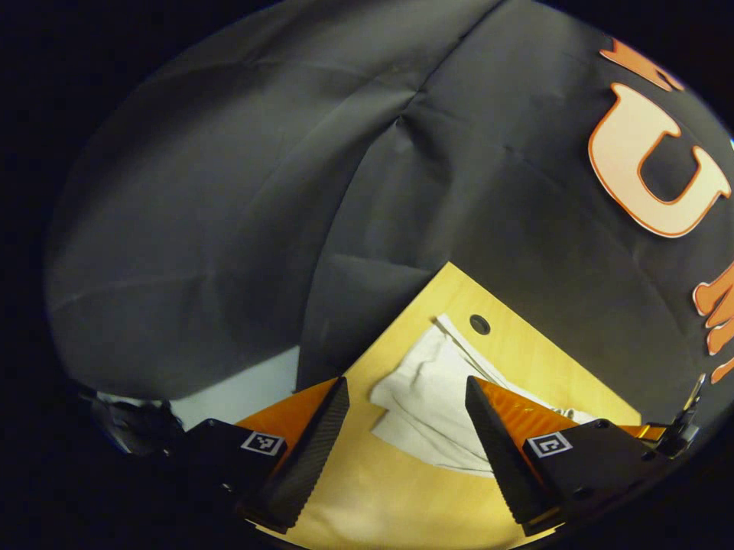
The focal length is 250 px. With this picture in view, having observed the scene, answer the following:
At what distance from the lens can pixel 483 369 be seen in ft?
1.086

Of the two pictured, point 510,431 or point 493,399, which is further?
point 493,399

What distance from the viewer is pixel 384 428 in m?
0.244

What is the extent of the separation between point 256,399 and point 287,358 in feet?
0.667

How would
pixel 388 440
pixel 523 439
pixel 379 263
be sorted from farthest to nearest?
pixel 379 263, pixel 388 440, pixel 523 439

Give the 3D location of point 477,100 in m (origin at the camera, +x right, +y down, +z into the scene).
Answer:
(0.134, -0.274, 0.225)

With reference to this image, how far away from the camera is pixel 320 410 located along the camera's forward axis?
10.3 cm

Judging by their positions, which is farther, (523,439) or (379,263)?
(379,263)

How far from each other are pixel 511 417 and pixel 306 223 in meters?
0.485

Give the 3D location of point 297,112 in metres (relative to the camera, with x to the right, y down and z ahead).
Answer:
(-0.135, -0.311, 0.320)

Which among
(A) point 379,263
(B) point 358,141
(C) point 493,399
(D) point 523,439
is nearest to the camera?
(D) point 523,439

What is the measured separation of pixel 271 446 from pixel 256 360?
739 millimetres

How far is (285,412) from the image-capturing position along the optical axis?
10.0 cm

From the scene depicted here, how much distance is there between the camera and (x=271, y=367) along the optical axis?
720 millimetres

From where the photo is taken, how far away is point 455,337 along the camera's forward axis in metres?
0.371

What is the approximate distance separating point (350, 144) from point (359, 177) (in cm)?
7.1

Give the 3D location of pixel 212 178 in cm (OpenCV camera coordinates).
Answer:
(-29.7, -20.0, 35.5)

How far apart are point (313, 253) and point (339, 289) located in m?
0.111

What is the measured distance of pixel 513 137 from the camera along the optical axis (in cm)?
23.7

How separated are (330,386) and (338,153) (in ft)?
1.300

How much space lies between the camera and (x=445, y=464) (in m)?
0.209

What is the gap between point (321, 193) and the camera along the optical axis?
440 millimetres

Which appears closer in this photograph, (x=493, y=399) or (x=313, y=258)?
(x=493, y=399)
